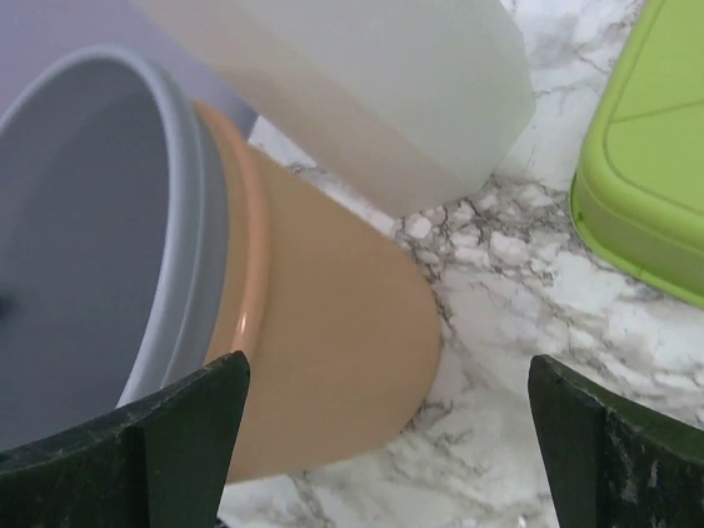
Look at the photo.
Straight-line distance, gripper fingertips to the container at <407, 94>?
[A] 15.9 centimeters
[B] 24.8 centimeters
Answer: [B]
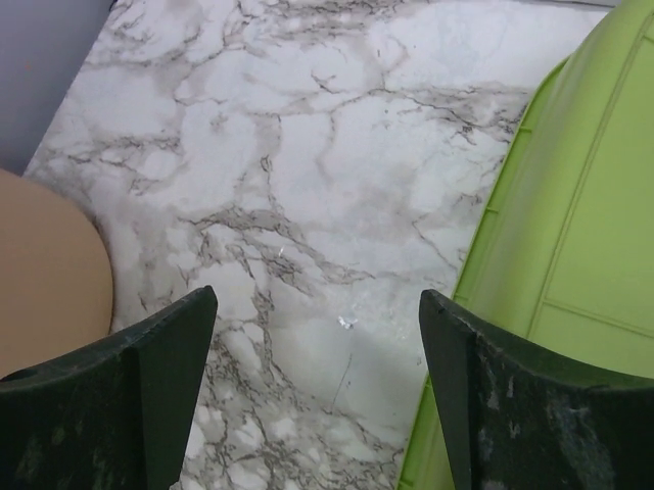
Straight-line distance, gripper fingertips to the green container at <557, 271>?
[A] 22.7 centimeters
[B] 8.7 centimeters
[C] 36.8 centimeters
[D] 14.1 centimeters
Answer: [B]
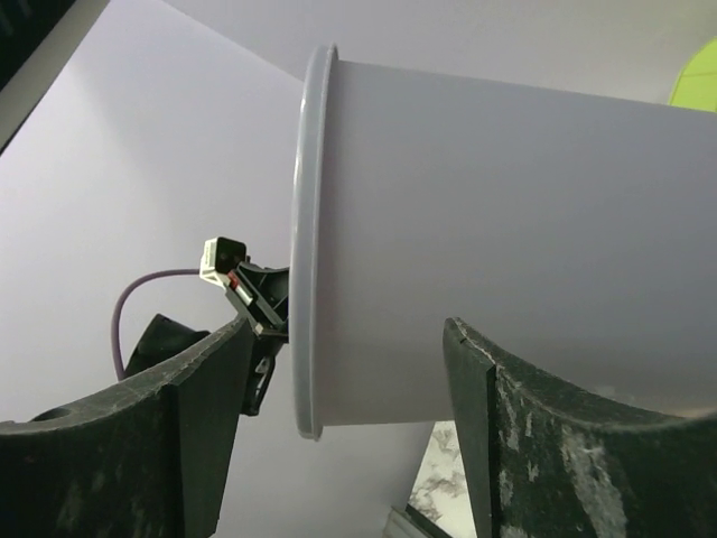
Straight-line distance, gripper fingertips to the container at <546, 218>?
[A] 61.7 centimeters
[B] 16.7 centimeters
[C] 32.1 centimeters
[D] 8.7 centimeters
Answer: [D]
